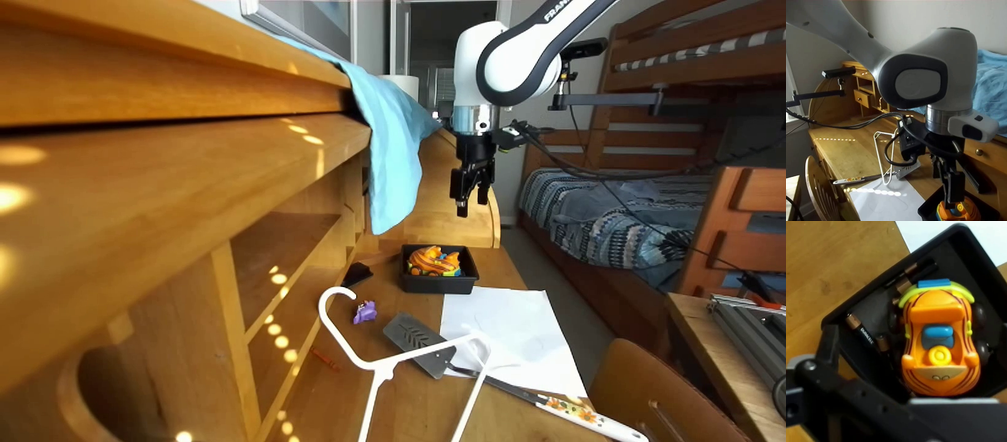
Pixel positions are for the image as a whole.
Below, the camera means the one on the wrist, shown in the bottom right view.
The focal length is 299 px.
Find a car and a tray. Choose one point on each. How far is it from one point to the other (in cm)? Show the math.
Car: at (935, 305), depth ≈ 27.0 cm
Tray: at (959, 227), depth ≈ 26.4 cm
Gap across the image ≈ 7.2 cm
Depth gap = 27.0 - 26.4 = 0.6 cm
Total distance = √(gap across the image² + depth gap²) = √(7.2² + 0.6²) = 7.2 cm
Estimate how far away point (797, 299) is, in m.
0.350
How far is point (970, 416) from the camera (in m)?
0.091
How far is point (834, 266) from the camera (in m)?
0.336
